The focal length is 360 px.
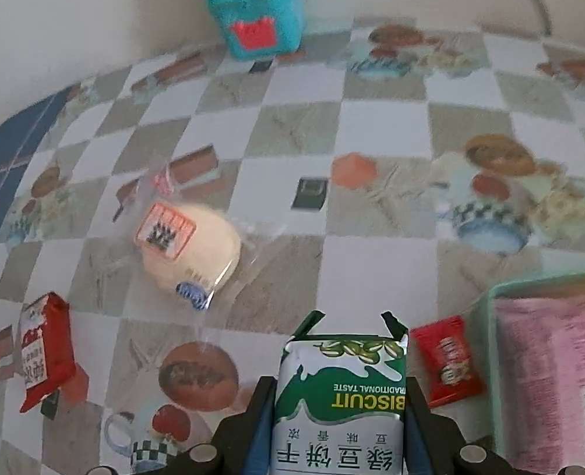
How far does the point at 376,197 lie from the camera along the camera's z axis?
219mm

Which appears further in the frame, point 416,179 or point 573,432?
point 416,179

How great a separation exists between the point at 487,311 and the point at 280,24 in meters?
0.30

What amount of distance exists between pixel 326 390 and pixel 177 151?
248 mm

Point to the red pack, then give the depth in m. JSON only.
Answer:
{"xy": [45, 347], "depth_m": 0.197}

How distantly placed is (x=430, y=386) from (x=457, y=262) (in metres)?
0.07

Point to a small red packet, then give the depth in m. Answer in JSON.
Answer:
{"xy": [450, 362], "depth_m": 0.151}

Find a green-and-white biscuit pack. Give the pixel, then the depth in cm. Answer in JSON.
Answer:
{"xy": [342, 423], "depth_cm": 8.9}

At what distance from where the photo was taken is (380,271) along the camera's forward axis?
0.20 m

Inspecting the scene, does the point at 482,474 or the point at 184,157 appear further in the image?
the point at 184,157

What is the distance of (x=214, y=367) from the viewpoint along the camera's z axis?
0.19 m

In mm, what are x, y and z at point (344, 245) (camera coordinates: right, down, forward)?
(30, 4, 208)

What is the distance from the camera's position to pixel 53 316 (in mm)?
214

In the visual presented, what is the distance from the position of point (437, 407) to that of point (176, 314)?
16.0 cm

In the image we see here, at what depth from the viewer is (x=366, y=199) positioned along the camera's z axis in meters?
0.22

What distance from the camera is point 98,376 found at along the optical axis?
0.669 feet

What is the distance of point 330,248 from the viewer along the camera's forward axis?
20.9cm

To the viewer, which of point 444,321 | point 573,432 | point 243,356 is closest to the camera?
point 573,432

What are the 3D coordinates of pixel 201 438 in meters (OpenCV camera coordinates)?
(-0.054, 0.108, 0.171)

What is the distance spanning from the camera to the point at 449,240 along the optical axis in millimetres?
194

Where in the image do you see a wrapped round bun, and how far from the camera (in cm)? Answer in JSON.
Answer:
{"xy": [187, 248], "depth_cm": 18.3}
